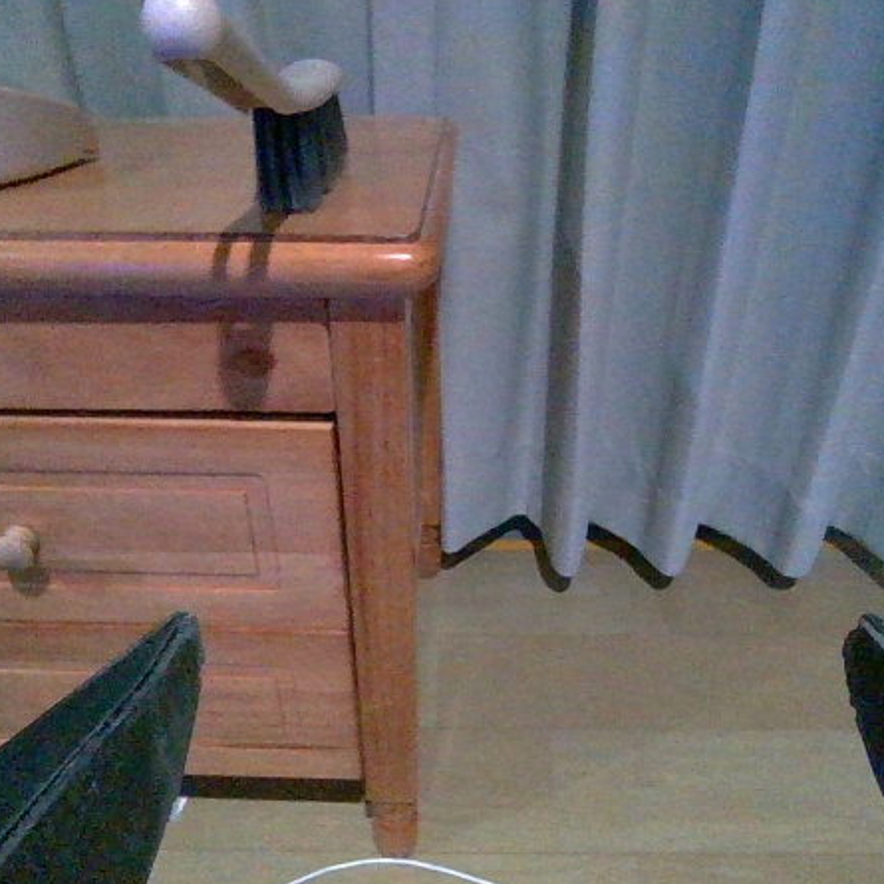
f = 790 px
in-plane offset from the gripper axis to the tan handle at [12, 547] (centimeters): 26.5 left; 20.0 down
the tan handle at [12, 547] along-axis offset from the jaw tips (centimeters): 29.4
